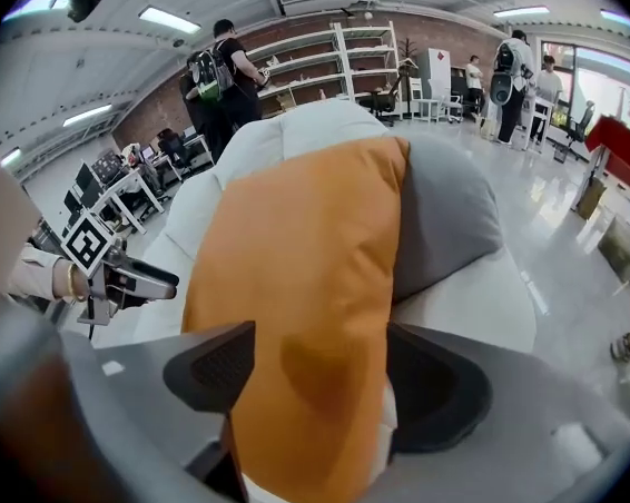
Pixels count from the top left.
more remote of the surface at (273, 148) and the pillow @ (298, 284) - the surface at (273, 148)
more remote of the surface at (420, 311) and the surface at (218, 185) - the surface at (218, 185)
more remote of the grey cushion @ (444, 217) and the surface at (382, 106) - the surface at (382, 106)
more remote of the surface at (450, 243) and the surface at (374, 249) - the surface at (450, 243)
